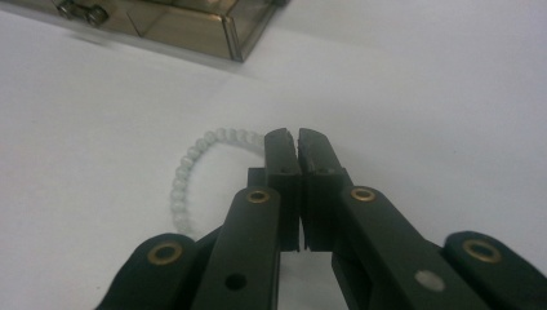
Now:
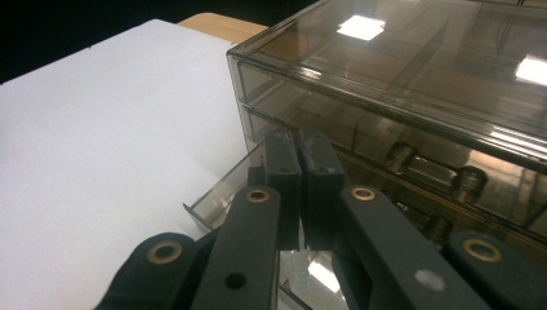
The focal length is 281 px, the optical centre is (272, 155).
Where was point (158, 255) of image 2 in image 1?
on the gripper
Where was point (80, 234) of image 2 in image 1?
out of view
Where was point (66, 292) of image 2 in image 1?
out of view
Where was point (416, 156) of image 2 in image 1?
moved
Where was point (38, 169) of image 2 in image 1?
out of view
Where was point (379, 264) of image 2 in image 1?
on the gripper
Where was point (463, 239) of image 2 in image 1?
on the gripper
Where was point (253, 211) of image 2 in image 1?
on the gripper
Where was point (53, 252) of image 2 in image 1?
out of view
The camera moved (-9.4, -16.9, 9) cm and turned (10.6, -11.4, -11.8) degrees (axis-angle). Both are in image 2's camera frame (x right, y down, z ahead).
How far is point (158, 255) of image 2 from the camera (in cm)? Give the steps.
In image 1: it moves with the camera, so can't triangulate
Depth ≈ 5.8 cm
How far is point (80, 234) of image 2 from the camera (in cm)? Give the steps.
In image 1: out of view, so can't triangulate
Depth ≈ 20.5 cm
